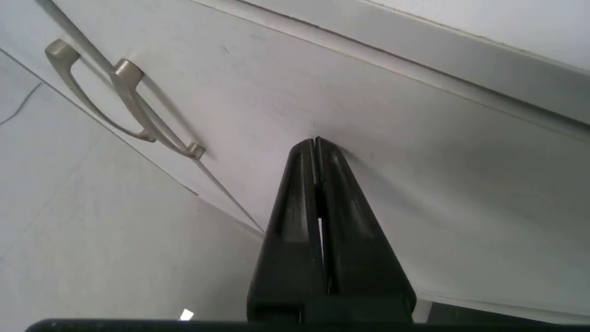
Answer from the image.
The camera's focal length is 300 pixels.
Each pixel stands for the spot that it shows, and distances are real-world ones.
Can you measure the point at (20,77) to the point at (254,81)? Answer: About 52.9 inches apart.
For the point at (130,314) and the point at (254,81), whose distance to the camera is larger? Answer: The farther one is the point at (130,314).
The point at (20,77) vs the point at (226,306): is the first one nearer the camera? Answer: no
Find the depth of the point at (381,178). Answer: The point at (381,178) sits about 7.7 inches away.
How much distance separates the camera from the point at (476,189)? Answer: About 6.2 inches.
dist the point at (226,306) to the point at (381,178)? Answer: Straight line: 25.5 inches.
